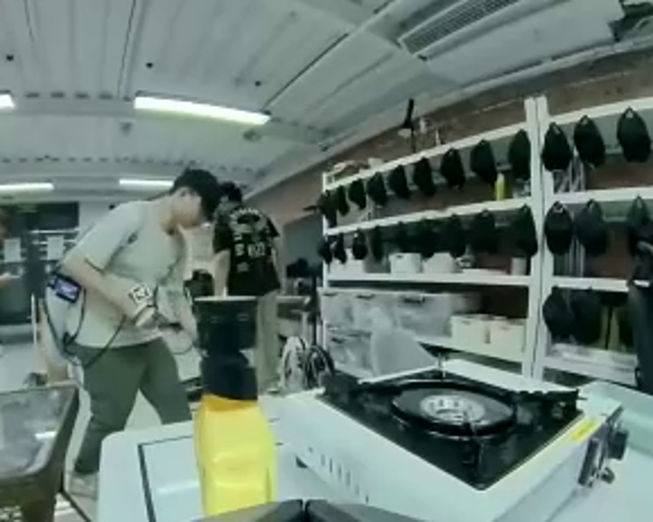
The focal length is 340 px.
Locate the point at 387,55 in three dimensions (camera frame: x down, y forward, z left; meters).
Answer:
(-1.885, 2.989, -0.564)

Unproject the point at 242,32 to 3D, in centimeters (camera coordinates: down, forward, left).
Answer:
(-190.0, 259.2, 63.9)

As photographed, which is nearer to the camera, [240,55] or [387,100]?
[240,55]

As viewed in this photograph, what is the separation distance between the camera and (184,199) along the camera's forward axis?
1395 millimetres

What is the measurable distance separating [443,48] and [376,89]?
4.036 ft

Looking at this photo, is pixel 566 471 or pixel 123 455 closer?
pixel 566 471

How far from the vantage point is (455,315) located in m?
2.328

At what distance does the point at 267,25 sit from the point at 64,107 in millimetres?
2250

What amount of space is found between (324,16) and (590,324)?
2.494 m

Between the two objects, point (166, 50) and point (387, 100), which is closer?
point (166, 50)

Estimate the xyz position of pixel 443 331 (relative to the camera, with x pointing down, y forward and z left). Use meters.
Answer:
(0.474, 2.324, -0.837)

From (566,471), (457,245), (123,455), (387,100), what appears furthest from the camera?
(387,100)

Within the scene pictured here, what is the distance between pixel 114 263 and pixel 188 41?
92.07 inches

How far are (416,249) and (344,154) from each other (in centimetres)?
217.8

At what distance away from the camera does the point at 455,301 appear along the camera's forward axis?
2350 millimetres

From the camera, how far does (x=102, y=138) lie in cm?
404.7

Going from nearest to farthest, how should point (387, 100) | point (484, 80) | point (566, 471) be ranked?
1. point (566, 471)
2. point (484, 80)
3. point (387, 100)

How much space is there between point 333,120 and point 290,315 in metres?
2.704

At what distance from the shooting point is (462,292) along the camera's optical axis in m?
2.549

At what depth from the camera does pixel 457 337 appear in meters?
2.242

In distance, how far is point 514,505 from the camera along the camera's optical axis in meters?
0.174

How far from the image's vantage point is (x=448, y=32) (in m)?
2.239

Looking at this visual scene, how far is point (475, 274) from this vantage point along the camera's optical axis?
2.183 meters
